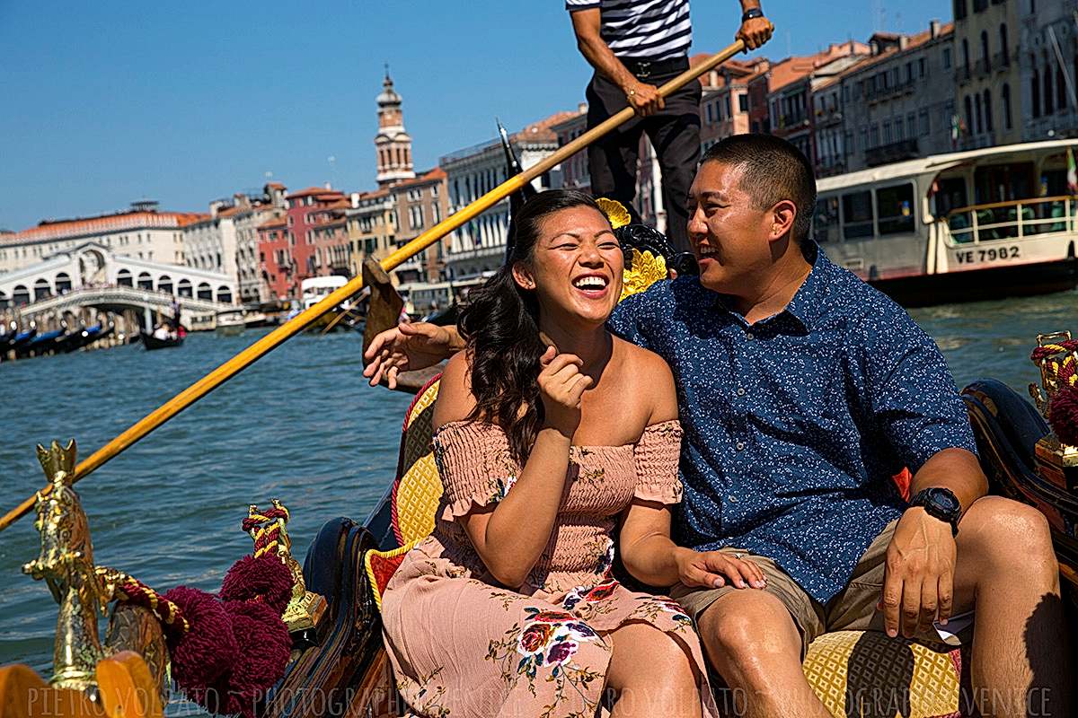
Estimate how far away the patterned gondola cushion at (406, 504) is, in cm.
170.5
